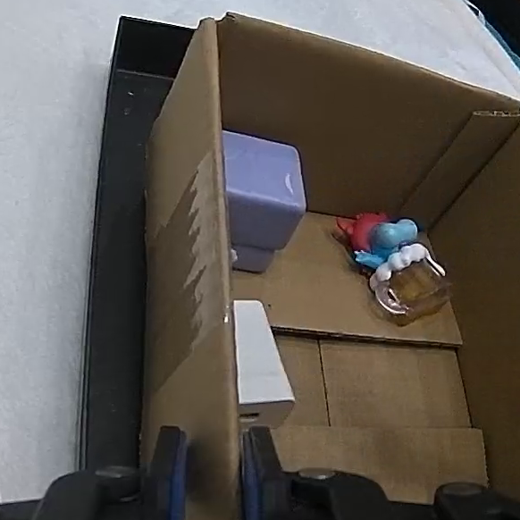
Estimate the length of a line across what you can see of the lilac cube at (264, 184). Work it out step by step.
True size ≈ 5.0 cm
Edge pixels: (259, 137), (272, 258)
Size in pixels = √((272 − 259)² + (258 − 137)²) = 122 px
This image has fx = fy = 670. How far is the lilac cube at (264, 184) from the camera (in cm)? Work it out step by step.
Distance from the camera = focal length × true size / size in pixels = 670 × 5.0 / 122 = 27.5 cm
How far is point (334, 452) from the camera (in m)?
0.25
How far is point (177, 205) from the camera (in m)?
0.23
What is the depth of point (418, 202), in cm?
31.6
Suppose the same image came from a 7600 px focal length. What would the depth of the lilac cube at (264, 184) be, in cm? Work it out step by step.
Distance from the camera = focal length × true size / size in pixels = 7600 × 5.0 / 122 = 311.5 cm
